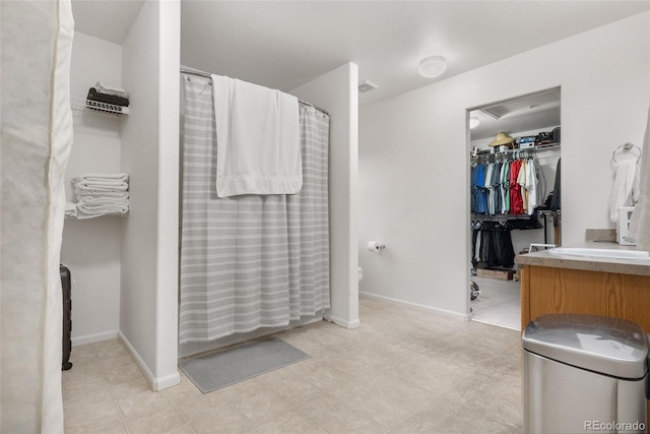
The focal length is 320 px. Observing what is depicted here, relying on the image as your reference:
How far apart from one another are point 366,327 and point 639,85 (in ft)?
8.69

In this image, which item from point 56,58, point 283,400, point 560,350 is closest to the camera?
point 56,58

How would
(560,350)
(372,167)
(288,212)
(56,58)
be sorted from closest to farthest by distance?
(56,58) → (560,350) → (288,212) → (372,167)

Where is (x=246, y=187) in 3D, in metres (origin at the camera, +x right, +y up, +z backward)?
(-0.56, 0.21, -2.29)

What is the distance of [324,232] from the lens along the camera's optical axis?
9.48 feet

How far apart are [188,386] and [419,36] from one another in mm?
2872

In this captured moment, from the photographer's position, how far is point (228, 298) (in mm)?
2234

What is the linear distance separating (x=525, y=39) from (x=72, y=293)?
13.0ft

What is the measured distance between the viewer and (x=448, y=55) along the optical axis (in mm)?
2752

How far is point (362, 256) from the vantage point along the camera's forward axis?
4.04 meters

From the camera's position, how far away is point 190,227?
2.09 meters

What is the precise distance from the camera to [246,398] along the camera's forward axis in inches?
67.1

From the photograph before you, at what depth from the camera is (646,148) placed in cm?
91

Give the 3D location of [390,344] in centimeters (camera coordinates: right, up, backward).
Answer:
(50, -97, -246)

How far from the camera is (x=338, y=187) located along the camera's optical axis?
291 centimetres

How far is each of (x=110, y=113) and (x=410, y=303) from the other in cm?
325

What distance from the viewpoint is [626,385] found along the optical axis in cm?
86

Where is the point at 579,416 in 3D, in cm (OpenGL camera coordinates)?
(73, -57, -92)

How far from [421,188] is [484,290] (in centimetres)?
192

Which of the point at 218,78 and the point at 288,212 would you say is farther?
the point at 288,212

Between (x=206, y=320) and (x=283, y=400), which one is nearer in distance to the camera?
(x=283, y=400)

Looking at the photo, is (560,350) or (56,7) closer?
(56,7)

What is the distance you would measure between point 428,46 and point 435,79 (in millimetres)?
688
